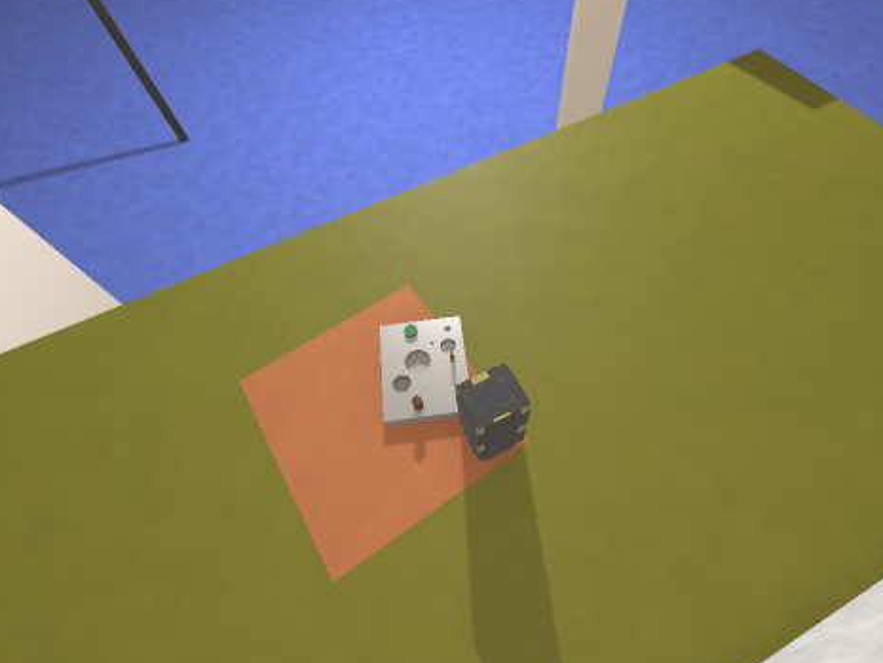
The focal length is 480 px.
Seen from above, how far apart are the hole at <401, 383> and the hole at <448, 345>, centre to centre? 99 mm
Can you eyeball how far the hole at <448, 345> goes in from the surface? 13 mm
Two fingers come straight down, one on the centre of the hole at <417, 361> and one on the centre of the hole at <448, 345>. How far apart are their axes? 57 mm
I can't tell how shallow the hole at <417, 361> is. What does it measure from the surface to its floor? 14 mm
